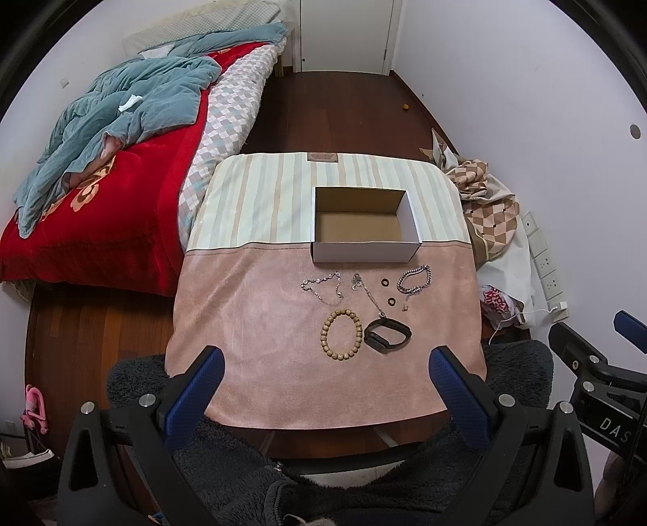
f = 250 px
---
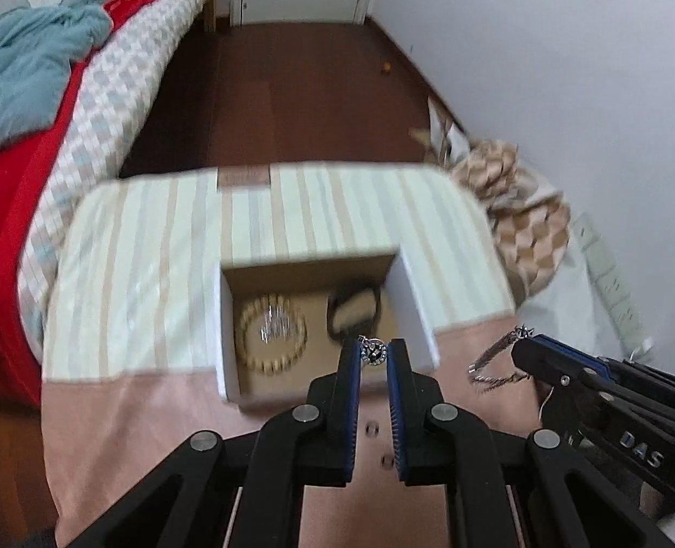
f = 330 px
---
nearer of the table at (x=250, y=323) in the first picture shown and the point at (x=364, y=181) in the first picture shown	table at (x=250, y=323) in the first picture shown
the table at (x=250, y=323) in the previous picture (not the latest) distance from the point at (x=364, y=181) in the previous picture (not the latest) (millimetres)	388
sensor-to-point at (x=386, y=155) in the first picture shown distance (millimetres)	1263
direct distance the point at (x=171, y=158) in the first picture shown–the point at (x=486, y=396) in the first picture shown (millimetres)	700
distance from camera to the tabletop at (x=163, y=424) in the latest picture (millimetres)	272
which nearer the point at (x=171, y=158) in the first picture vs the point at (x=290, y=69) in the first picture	point at (x=171, y=158) in the first picture
